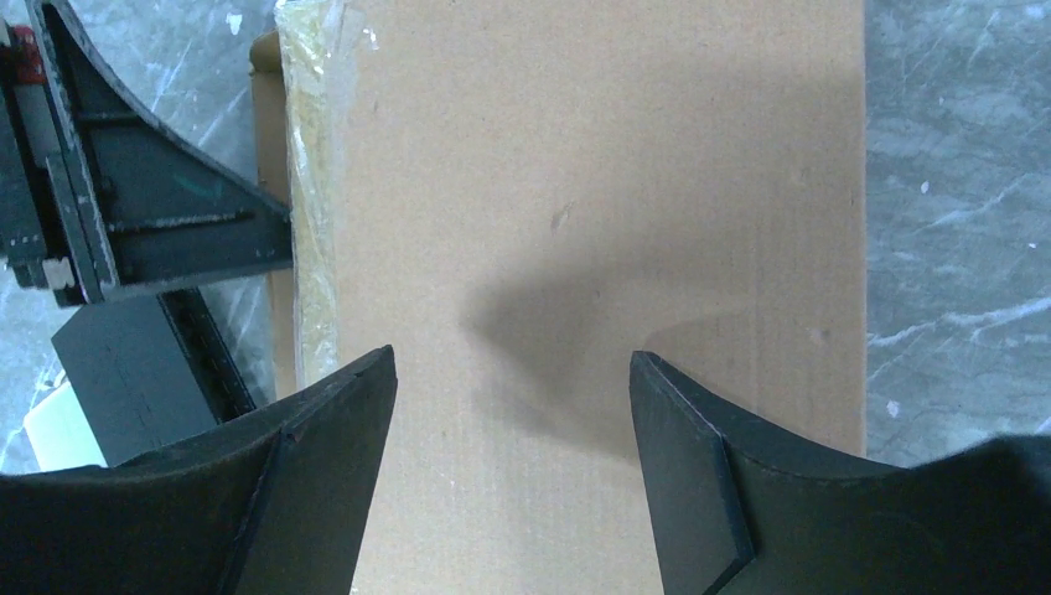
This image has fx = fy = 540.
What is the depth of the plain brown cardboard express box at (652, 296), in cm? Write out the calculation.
Physical size ≈ 16.0 cm
Edges: (338, 296), (863, 296)
Size in the image = 863 - 338 = 525 px
Depth = focal length × physical size / size in the image = 540 × 16.0 / 525 = 16.5 cm
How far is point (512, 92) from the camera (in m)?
0.160
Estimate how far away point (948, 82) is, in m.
0.171
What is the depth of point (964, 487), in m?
0.038
